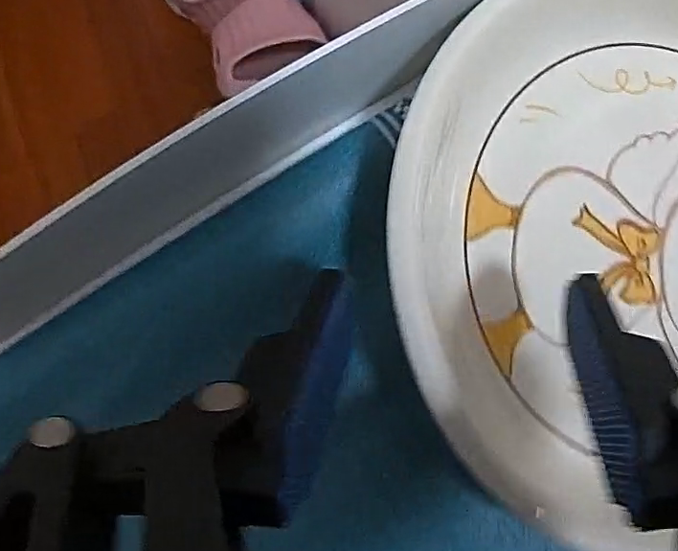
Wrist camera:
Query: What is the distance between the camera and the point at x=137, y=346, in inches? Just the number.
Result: 5.6
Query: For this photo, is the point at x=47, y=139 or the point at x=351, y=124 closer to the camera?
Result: point at x=351, y=124
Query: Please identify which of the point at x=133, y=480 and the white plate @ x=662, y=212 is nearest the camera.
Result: point at x=133, y=480
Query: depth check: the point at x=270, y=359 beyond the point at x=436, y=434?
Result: no
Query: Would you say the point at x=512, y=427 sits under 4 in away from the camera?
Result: no
